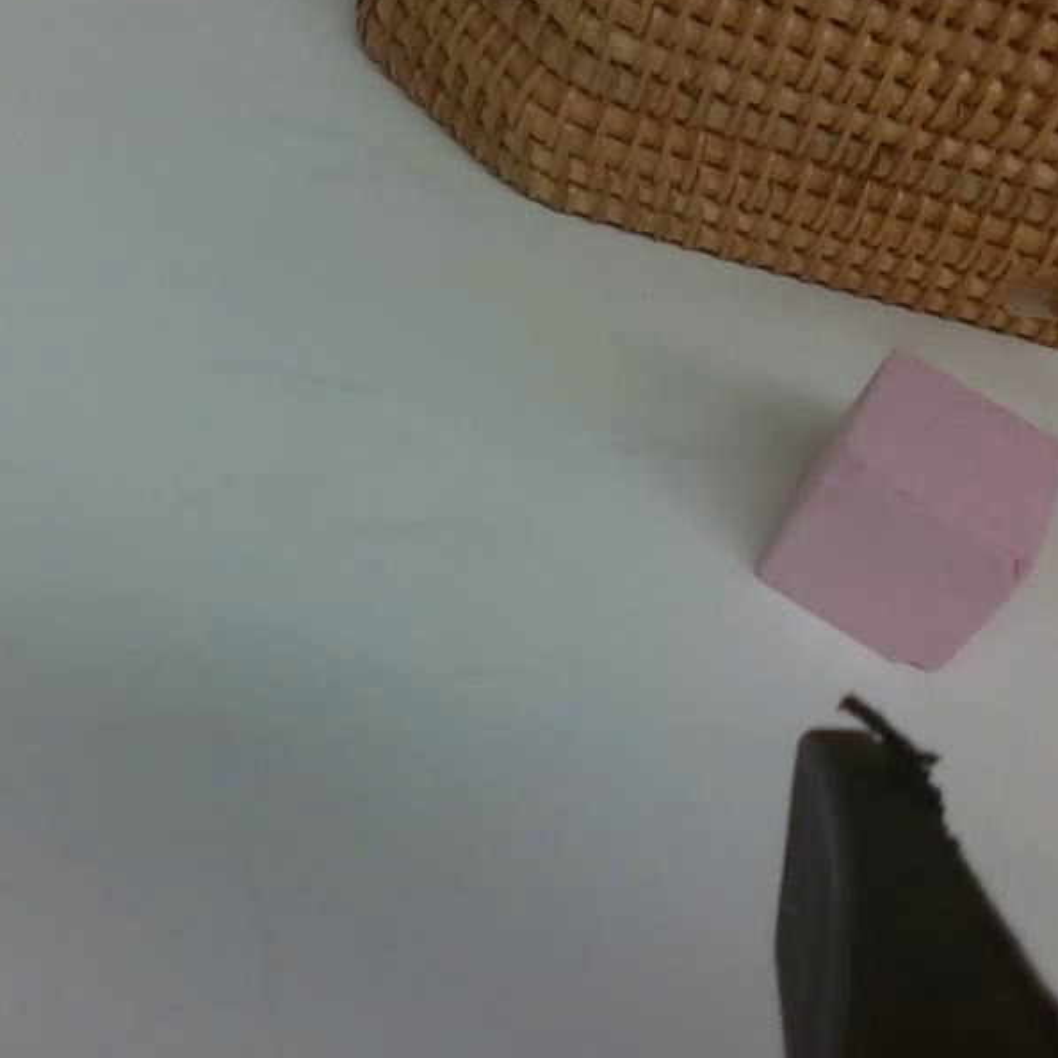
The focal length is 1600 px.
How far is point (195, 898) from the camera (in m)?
0.21
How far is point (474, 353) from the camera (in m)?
0.30
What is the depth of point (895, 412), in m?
0.26
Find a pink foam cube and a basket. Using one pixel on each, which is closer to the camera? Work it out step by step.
Pink foam cube: pixel (905, 547), depth: about 25.8 cm
Basket: pixel (1041, 54), depth: about 30.2 cm
Depths: 25.8 < 30.2
Answer: pink foam cube
